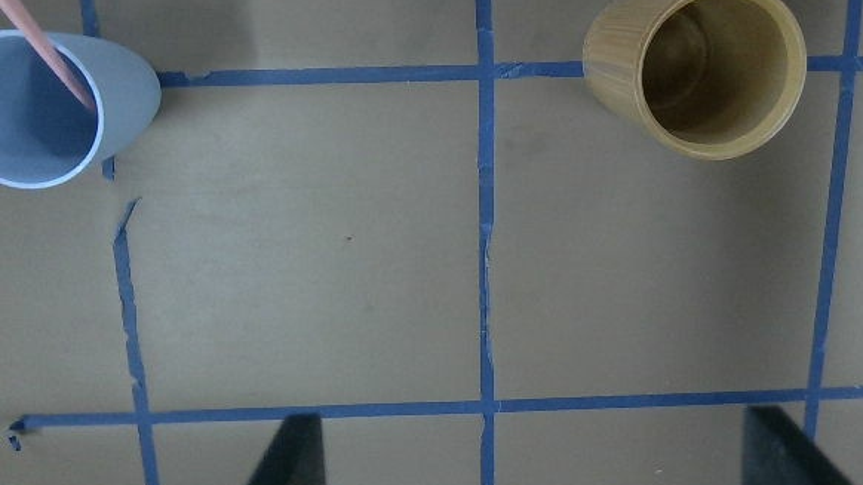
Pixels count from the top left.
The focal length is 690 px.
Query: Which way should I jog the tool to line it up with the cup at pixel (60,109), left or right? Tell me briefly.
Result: The cup at pixel (60,109) lies to the gripper's left.
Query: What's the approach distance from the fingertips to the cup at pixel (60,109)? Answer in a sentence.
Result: Moving straight along its axis, the tool tip reaches the level of the cup at pixel (60,109) after 26 centimetres.
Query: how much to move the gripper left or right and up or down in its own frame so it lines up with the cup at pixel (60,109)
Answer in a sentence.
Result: It's 26 centimetres left and 7 centimetres up in the gripper's frame.
